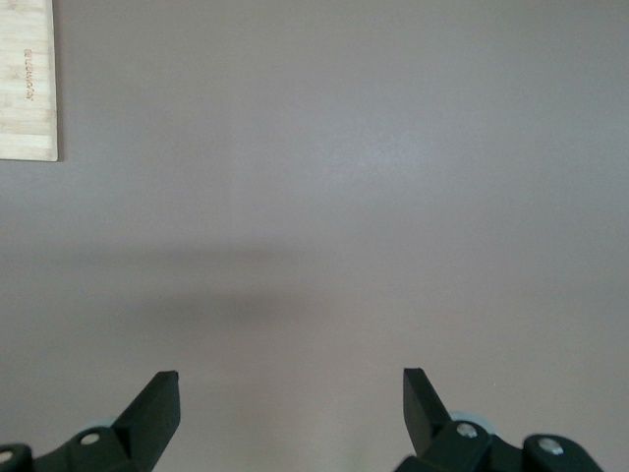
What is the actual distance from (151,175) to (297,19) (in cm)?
31.8

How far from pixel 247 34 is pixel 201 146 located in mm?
176

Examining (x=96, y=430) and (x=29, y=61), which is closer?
(x=96, y=430)

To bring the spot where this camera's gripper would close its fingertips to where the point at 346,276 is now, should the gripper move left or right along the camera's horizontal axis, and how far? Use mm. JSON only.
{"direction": "right", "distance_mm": 57}

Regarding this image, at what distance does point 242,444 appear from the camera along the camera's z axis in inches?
24.82

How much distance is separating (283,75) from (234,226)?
0.239m

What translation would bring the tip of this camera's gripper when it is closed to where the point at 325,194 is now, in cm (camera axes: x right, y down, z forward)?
(2.4, -12.6, 42.1)

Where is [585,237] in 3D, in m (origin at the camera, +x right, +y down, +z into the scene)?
(0.426, 0.000, 0.598)

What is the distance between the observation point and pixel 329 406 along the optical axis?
625 millimetres

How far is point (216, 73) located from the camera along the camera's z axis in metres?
0.561

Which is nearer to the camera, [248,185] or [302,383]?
[248,185]

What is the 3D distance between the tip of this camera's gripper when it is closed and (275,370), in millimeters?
482

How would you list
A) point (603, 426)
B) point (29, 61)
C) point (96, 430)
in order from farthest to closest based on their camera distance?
1. point (603, 426)
2. point (29, 61)
3. point (96, 430)

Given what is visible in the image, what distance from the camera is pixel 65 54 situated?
0.554m

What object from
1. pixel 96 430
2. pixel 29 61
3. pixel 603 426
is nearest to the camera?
pixel 96 430

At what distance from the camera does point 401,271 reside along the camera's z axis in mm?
601

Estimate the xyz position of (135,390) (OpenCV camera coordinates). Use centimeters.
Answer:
(-29.7, 25.0, 61.6)

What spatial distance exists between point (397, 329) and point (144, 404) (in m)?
0.530

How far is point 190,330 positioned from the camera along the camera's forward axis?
1.989ft

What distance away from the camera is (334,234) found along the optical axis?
59.2 cm

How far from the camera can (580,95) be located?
572 millimetres

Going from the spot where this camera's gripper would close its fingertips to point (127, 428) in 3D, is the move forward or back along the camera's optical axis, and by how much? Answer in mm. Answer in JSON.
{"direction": "back", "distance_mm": 49}

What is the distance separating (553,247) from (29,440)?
0.906 metres

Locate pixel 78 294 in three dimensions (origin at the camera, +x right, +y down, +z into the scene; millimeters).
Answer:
(-378, 90, 597)

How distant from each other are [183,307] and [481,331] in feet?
1.576

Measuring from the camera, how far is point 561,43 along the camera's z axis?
0.563m

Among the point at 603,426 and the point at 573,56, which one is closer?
the point at 573,56
